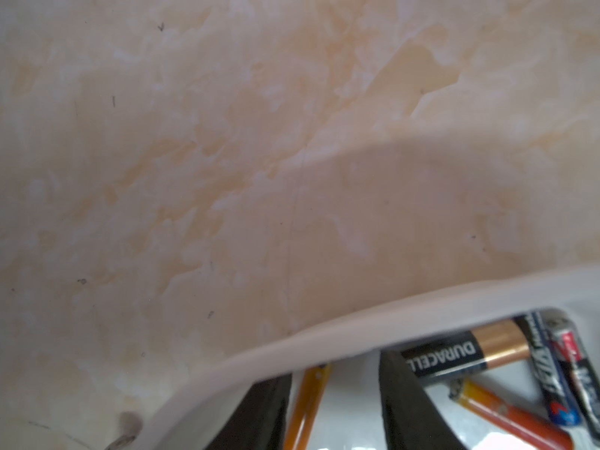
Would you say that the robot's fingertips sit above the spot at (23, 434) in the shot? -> yes
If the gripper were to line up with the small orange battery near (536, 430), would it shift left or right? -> right
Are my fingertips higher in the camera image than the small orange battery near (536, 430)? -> yes
